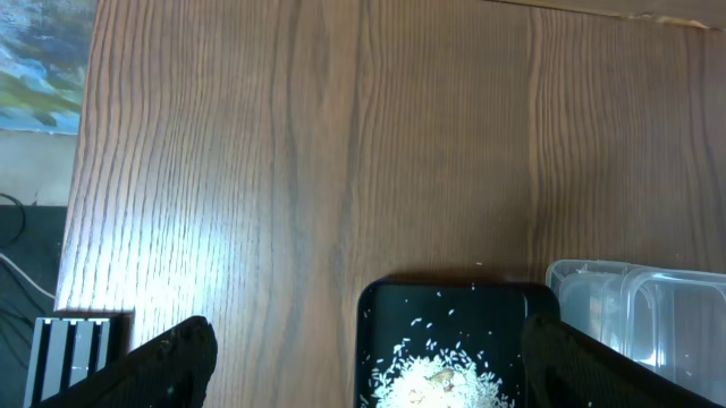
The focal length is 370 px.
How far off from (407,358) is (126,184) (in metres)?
0.32

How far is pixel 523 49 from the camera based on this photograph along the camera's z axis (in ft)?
1.35

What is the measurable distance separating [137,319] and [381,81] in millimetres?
331

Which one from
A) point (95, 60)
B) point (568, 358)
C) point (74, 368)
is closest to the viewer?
point (568, 358)

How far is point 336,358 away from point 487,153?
25.9cm

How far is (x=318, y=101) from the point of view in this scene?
37.8 cm

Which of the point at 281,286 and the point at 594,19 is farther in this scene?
the point at 594,19

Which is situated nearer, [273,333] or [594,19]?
[273,333]

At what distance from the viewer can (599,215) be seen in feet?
1.31

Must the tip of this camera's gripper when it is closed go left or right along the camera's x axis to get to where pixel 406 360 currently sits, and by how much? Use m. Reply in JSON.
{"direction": "right", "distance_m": 0.040}

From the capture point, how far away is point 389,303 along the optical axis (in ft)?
1.17

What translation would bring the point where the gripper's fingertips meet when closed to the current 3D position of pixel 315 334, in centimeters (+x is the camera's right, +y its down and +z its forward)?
(-4.7, 9.0, 25.5)

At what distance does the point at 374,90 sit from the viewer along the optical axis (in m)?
0.39

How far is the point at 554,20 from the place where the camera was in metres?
0.42

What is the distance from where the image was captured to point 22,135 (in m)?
1.02

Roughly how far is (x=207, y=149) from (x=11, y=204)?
104.6cm

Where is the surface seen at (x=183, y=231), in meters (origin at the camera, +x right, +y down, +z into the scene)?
(-0.173, 0.026, 0.348)

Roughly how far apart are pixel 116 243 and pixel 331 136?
0.745 ft

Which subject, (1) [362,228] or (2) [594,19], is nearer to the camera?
(1) [362,228]

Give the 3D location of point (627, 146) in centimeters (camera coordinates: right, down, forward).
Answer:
(29.6, -6.6, 41.2)

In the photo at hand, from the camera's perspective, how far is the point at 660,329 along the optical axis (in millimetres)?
388

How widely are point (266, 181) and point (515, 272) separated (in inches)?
10.63

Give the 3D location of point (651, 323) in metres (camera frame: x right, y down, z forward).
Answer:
(0.304, 0.126, 0.387)

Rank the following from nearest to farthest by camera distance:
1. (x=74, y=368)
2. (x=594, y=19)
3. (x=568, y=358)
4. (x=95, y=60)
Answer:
(x=568, y=358), (x=74, y=368), (x=95, y=60), (x=594, y=19)

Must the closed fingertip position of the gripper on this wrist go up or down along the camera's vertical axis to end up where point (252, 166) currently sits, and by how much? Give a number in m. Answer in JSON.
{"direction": "up", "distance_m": 0.072}

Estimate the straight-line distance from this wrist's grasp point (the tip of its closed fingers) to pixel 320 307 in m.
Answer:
0.27

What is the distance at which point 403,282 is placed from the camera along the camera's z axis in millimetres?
361
